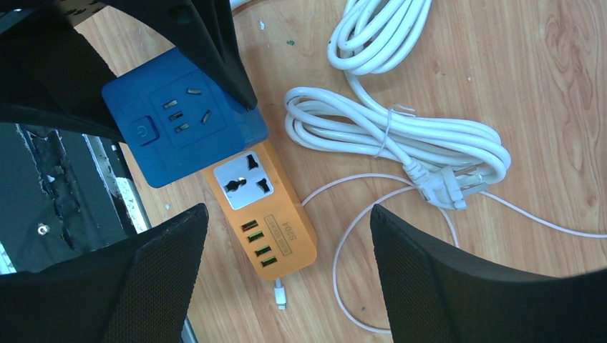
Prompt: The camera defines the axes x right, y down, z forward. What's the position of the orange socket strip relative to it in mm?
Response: -38, 7, 219

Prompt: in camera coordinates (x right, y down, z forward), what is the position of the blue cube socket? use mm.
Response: -56, -21, 151

